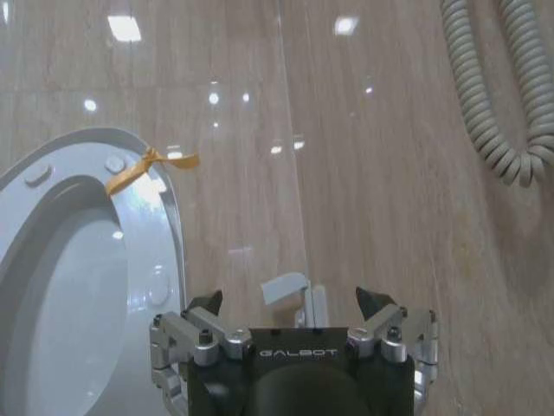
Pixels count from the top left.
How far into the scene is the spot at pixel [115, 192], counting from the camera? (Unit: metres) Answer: That's 0.488m.
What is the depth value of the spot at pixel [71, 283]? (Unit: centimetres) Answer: Maybe 49.0cm.
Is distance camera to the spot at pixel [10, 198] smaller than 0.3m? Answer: no
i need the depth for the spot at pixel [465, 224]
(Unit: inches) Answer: 9.2in or so.
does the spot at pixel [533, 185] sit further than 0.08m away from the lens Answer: yes
